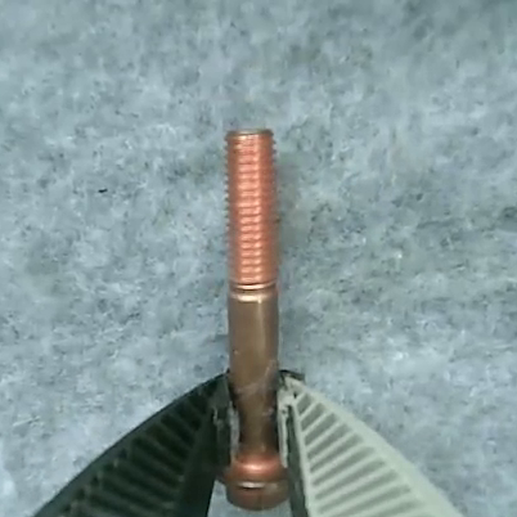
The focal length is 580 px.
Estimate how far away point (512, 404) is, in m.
0.123
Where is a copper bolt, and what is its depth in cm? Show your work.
Location: (255, 476)
Endpoints: (242, 132), (256, 508)
Size in pixels = √((256 − 242)² + (508 − 132)²) = 376 px
Actual size ≈ 7.5 cm
Depth = focal length × actual size / size in pixels = 580 × 7.5 / 376 = 11.6 cm
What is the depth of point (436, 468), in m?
0.130
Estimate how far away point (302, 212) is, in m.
0.118
